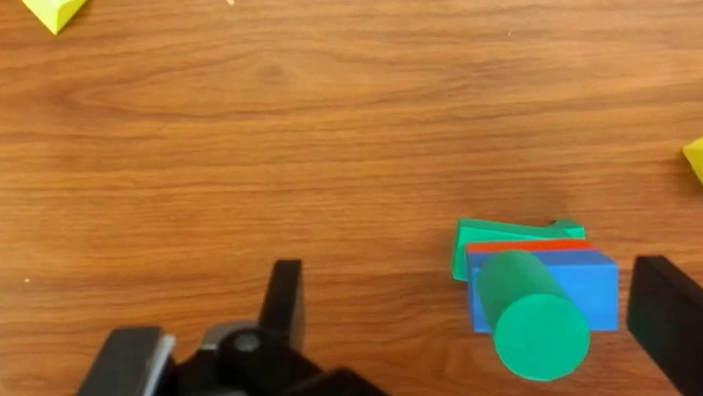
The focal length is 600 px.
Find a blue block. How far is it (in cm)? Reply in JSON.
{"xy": [582, 269], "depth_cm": 25.2}
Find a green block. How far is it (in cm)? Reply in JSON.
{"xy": [476, 230], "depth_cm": 31.3}
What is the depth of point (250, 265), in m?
0.387
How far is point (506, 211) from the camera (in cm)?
36.7
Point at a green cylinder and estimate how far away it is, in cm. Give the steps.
Position in the image: (542, 337)
Edges: (494, 342), (562, 290)
Size in pixels = sqrt((562 - 494)^2 + (342 - 290)^2) = 86 px
Real size ≈ 2.9 cm
Depth = focal length * real size / size in pixels = 600 * 2.9 / 86 = 20.2 cm
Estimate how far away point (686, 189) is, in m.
0.356
